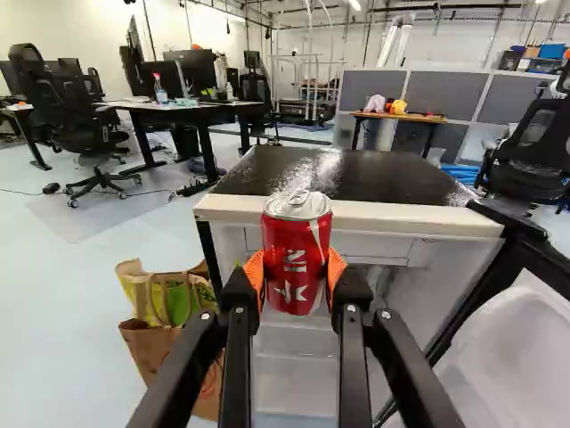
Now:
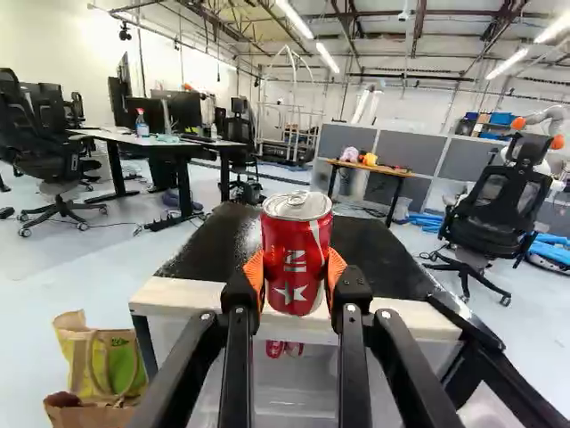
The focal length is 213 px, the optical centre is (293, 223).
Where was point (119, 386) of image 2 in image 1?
[177, 320]
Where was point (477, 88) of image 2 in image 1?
[525, 16]
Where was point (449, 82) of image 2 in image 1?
[491, 10]
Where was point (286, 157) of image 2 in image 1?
[305, 116]
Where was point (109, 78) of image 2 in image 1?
[121, 48]
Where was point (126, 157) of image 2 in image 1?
[148, 130]
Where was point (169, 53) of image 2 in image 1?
[175, 11]
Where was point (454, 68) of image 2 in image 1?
out of view
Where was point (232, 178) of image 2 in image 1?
[251, 142]
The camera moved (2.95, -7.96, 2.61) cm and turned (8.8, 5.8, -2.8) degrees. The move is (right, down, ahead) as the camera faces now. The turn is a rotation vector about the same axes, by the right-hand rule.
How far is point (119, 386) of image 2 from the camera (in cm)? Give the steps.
Match in image 1: (177, 320)
Lens distortion: too large to triangulate
Depth: about 77.7 cm
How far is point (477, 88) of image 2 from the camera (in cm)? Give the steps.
Match in image 1: (525, 16)
Lens distortion: too large to triangulate
Depth: about 598.4 cm
